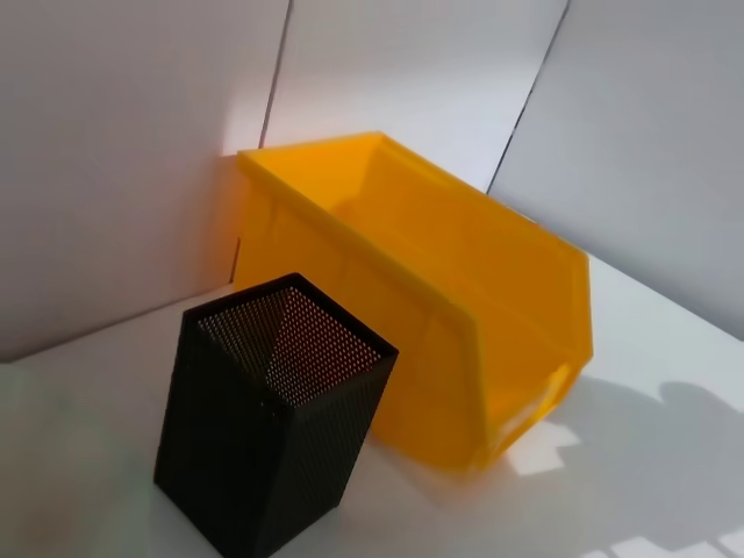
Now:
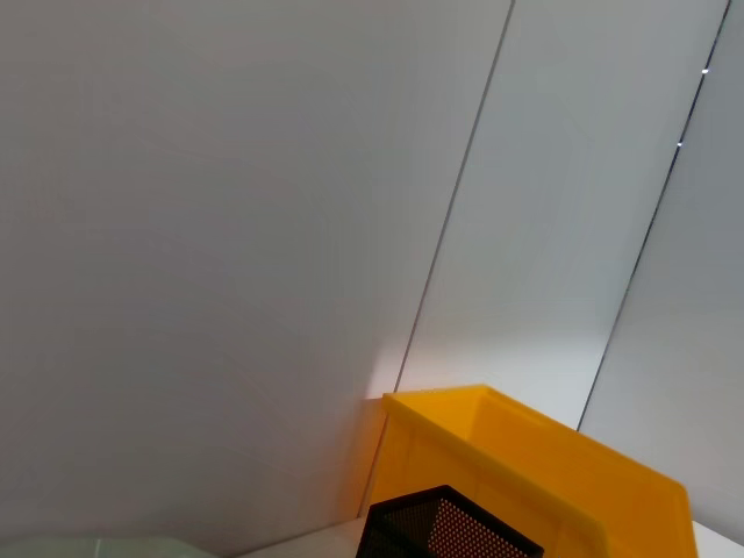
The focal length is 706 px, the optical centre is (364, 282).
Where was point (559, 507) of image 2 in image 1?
[431, 294]
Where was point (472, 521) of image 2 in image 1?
[324, 315]
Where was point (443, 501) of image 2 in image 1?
[293, 290]
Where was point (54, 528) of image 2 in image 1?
out of view
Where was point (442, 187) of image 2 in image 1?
out of view
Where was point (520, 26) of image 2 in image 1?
out of view
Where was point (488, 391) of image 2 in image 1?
[383, 140]
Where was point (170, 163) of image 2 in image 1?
out of view
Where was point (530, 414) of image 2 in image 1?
[427, 170]
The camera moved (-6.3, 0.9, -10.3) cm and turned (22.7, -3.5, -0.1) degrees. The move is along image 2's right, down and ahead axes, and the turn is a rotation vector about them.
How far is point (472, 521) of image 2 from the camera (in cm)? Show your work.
In image 1: (324, 315)
Lens distortion: small
Corrected for the turn = (324, 315) rotated by (-22.7, 3.5, 0.1) degrees = (366, 617)
Parallax in x = 366 − 472 = -106 px
Pixels from centre = 366 − 364 = 2 px
Depth = (focal length × move right − pixels from centre × move ahead) ÷ parallax = (706 × (-6.3) − 2 × (-10.3)) ÷ (-106) = (-4447.8 − (-20.6)) ÷ (-106) = -4427.2 ÷ (-106) = 41.8 cm
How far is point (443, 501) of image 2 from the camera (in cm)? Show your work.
In image 1: (293, 290)
Lens distortion: small
Corrected for the turn = (293, 290) rotated by (-22.7, 3.5, 0.1) degrees = (332, 586)
Parallax in x = 332 − 443 = -111 px
Pixels from centre = 332 − 364 = -32 px
Depth = (focal length × move right − pixels from centre × move ahead) ÷ parallax = (706 × (-6.3) − (-32) × (-10.3)) ÷ (-111) = (-4447.8 − 329.6) ÷ (-111) = -4777.4 ÷ (-111) = 43.0 cm
